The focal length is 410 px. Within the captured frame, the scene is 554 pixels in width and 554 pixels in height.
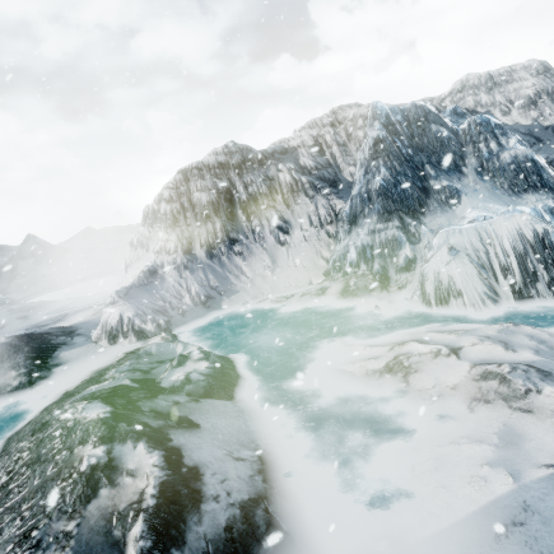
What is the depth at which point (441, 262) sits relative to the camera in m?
9.04

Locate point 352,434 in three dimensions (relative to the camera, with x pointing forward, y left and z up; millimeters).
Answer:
(5591, -930, -2024)

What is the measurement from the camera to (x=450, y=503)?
4.08m

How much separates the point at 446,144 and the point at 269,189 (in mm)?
6132

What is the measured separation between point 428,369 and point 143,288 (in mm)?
8782

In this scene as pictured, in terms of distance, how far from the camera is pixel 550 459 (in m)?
4.31

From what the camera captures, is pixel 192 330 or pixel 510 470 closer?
pixel 510 470

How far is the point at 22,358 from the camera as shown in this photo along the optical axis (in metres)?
9.72

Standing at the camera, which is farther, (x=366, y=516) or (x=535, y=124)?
(x=535, y=124)

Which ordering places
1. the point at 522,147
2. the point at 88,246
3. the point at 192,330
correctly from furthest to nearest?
the point at 88,246, the point at 522,147, the point at 192,330

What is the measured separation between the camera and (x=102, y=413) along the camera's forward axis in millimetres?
4963

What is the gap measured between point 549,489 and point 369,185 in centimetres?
1070

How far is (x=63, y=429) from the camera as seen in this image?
489cm

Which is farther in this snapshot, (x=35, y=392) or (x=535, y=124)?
(x=535, y=124)

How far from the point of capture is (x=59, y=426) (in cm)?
497

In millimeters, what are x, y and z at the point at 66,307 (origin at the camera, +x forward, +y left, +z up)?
(17812, 9701, -1388)

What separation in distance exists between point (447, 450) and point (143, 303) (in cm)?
875

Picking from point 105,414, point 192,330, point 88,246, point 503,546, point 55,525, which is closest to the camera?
point 503,546

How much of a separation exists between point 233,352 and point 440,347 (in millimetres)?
4222

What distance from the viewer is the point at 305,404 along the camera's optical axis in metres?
6.43

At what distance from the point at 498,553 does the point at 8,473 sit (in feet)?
16.5

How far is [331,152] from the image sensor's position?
57.0 ft

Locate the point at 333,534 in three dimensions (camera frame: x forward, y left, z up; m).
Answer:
(4.07, -0.49, -2.39)
